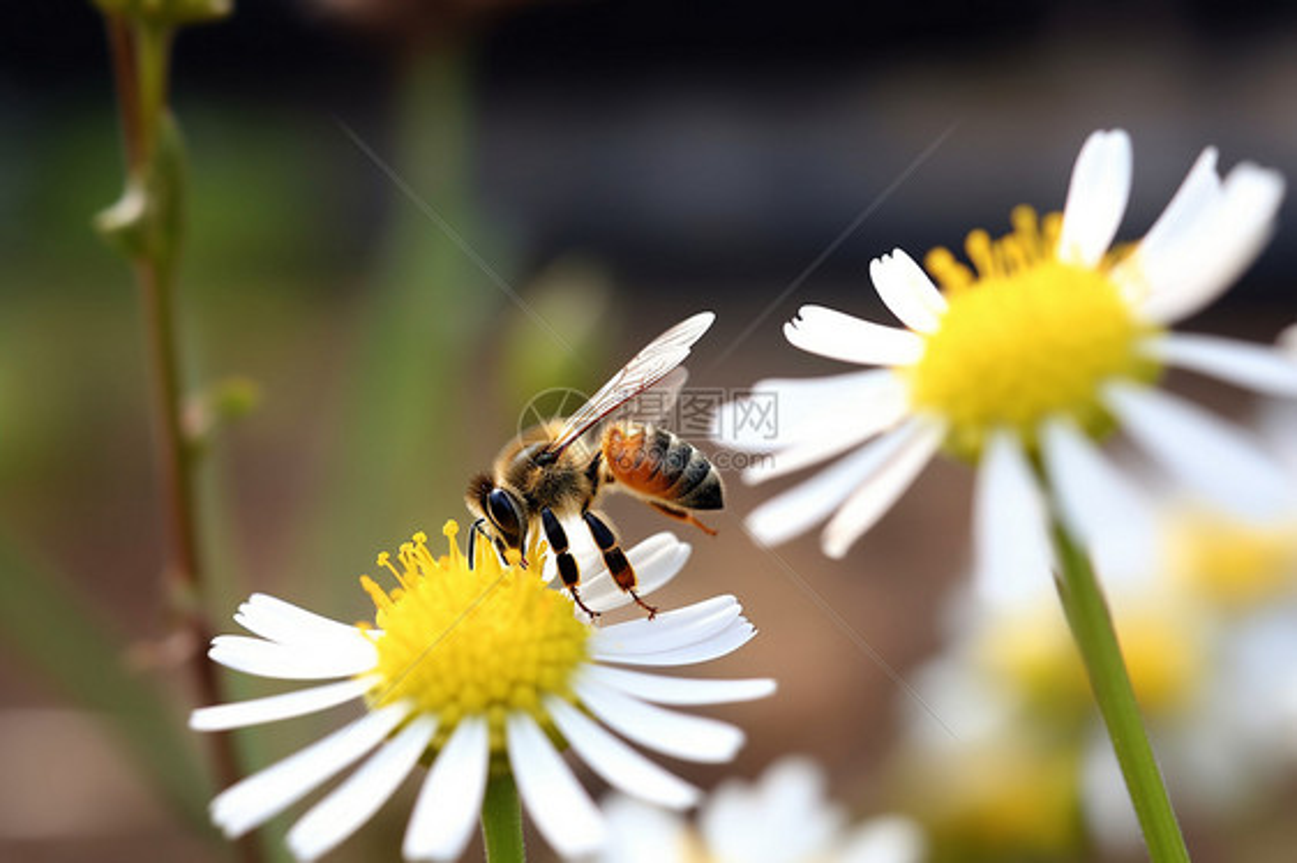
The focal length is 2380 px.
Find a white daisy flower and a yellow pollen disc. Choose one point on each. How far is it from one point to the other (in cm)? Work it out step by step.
White daisy flower: at (1035, 372), depth ≈ 8.6 cm
Yellow pollen disc: at (1023, 340), depth ≈ 8.7 cm
Offset in the image plane ≈ 0.1 cm
Depth offset = 8.7 - 8.6 = 0.1 cm
Straight-line distance = √(offset in the image plane² + depth offset²) = √(0.1² + 0.1²) = 0.1 cm
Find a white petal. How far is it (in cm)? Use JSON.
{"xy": [301, 771], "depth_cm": 8.5}
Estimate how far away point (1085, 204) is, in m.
0.09
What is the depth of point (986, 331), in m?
0.09
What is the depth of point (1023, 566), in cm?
7.8
